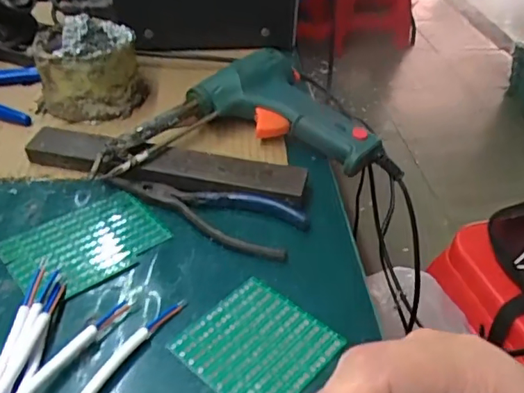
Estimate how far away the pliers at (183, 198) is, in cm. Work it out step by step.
Edge pixels: (136, 181), (284, 261)
Physical size across the line of sight ≈ 11.6 cm
Size in pixels = sqrt((284 - 136)^2 + (261 - 181)^2) = 168 px
Focal length ≈ 530 px
Depth = focal length * physical size / size in pixels = 530 * 11.6 / 168 = 36.6 cm
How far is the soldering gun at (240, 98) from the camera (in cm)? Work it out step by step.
Edge pixels: (97, 154), (382, 152)
Physical size across the line of sight ≈ 22.7 cm
Size in pixels = sqrt((382 - 97)^2 + (154 - 152)^2) = 285 px
Depth = focal length * physical size / size in pixels = 530 * 22.7 / 285 = 42.2 cm
